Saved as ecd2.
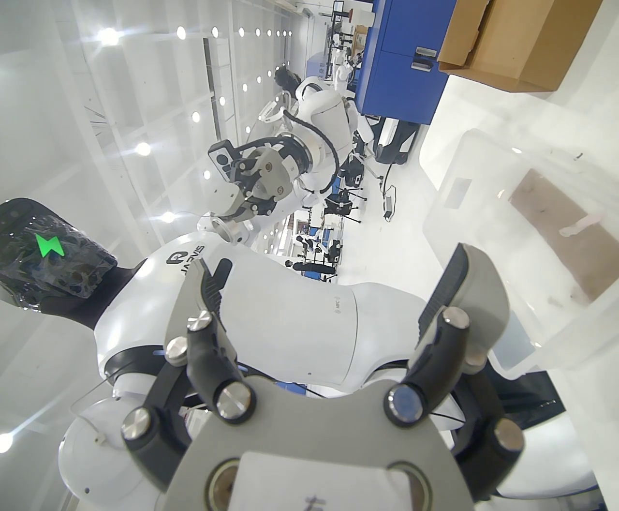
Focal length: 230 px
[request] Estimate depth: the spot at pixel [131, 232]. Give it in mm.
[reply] Approximately 3344 mm.
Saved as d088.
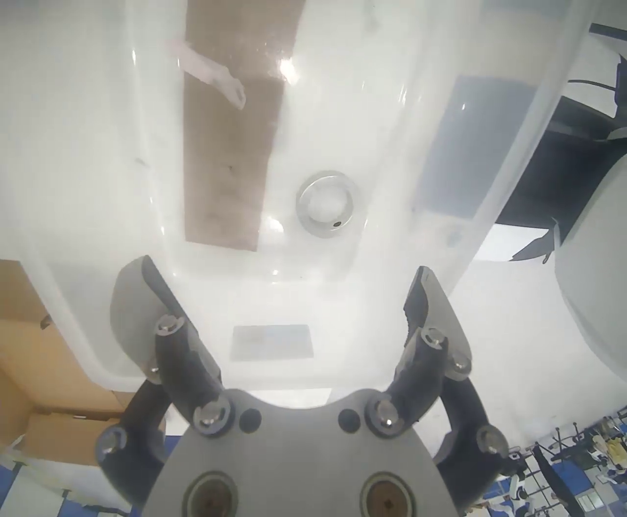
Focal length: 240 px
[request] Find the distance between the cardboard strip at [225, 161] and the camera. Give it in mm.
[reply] 170 mm.
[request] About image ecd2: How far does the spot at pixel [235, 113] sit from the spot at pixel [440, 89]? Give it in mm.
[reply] That's roughly 5330 mm.
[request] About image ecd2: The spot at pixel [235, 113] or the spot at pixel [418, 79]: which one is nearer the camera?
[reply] It looks like the spot at pixel [418, 79] is nearer.
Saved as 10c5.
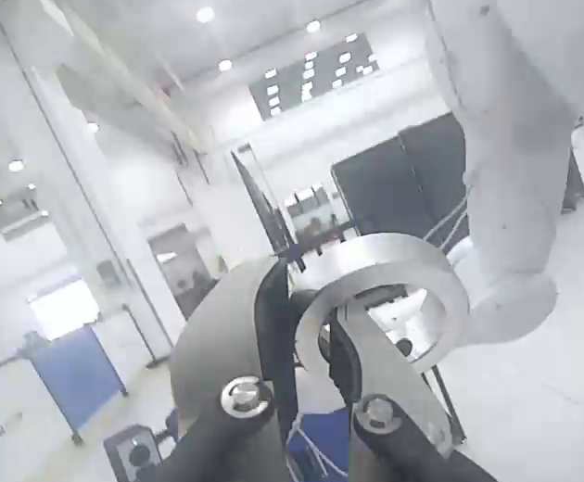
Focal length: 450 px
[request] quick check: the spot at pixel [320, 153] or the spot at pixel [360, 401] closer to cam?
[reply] The spot at pixel [360, 401].
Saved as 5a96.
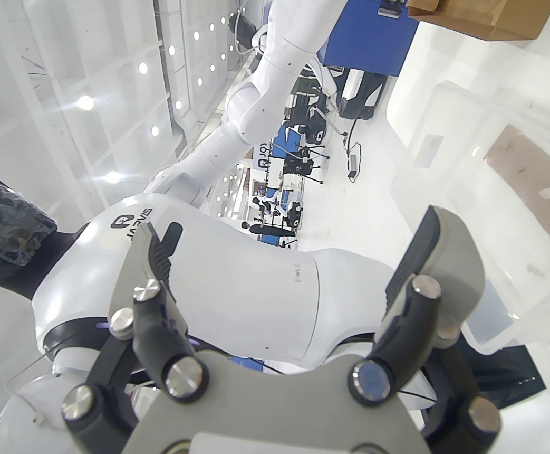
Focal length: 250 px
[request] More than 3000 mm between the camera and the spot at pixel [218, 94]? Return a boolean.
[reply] true
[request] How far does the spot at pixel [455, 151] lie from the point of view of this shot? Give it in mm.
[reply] 418 mm.
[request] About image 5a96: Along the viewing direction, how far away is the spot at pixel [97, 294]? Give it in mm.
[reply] Close to 343 mm.
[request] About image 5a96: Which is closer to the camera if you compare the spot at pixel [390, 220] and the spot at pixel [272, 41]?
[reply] It's the spot at pixel [272, 41].
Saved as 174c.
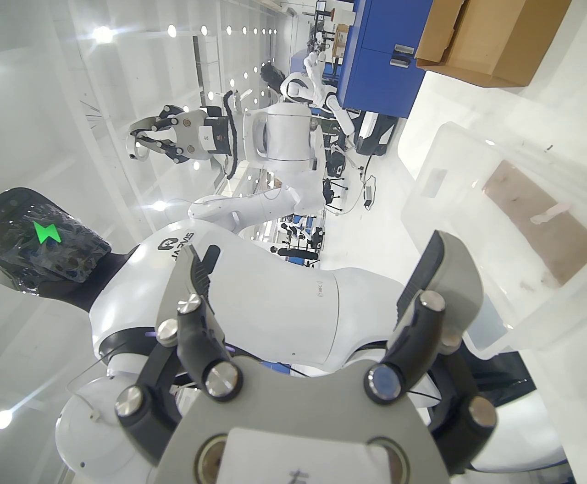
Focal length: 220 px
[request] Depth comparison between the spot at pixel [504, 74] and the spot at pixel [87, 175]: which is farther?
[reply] That would be the spot at pixel [87, 175].
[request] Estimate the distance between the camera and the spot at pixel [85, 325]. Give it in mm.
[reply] Roughly 2633 mm.
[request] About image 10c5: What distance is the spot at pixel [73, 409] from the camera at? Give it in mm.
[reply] Around 4497 mm.
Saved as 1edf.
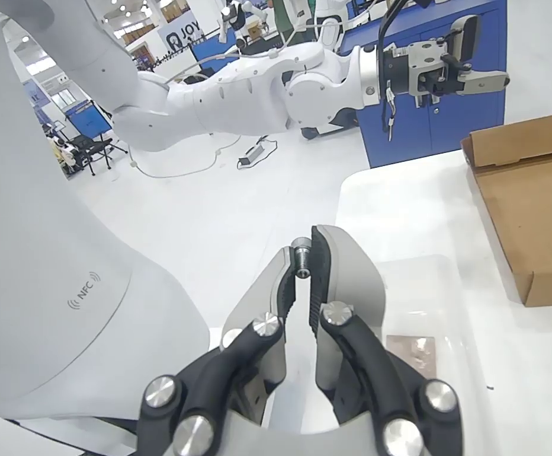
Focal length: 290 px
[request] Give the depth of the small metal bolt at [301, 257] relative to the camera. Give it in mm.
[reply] I'd say 126 mm.
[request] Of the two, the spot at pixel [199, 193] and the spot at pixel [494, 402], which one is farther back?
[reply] The spot at pixel [199, 193], it's more distant.
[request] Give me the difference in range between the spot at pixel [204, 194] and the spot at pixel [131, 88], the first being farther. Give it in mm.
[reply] It's 2117 mm deeper.
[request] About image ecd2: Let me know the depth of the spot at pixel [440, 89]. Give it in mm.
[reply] 1156 mm or so.
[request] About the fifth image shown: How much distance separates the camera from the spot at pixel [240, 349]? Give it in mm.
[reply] Close to 389 mm.
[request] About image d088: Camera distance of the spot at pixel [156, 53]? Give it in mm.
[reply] Around 132 mm.
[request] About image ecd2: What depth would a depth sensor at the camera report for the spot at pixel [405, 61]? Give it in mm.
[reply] Maybe 1116 mm.
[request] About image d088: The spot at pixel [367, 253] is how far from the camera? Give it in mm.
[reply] I'd say 223 mm.
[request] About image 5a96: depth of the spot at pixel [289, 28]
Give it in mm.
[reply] Close to 408 mm.
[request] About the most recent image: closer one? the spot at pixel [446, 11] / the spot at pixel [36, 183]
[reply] The spot at pixel [36, 183], by the look of it.
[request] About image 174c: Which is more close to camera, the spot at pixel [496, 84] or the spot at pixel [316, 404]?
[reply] That would be the spot at pixel [316, 404].
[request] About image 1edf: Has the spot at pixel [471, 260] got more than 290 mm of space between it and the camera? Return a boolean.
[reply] true
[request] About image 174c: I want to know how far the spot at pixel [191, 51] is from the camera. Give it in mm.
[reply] About 4008 mm from the camera.
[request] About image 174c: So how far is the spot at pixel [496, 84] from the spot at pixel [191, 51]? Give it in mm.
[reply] ~5543 mm
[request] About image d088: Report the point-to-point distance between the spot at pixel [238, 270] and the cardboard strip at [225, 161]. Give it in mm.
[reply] That's roughly 98 mm.
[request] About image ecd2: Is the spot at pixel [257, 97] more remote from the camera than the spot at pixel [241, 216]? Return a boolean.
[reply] true
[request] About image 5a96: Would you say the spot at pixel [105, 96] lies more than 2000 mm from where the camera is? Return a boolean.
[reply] true
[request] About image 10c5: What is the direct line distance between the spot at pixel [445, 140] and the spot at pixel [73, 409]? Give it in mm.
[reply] ~4814 mm
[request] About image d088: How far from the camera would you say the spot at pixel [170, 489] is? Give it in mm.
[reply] The depth is 46 mm.
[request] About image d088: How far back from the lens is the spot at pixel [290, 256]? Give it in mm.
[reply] It's roughly 219 mm from the lens.
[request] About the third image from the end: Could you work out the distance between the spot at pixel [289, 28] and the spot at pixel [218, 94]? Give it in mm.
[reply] Just about 6670 mm.
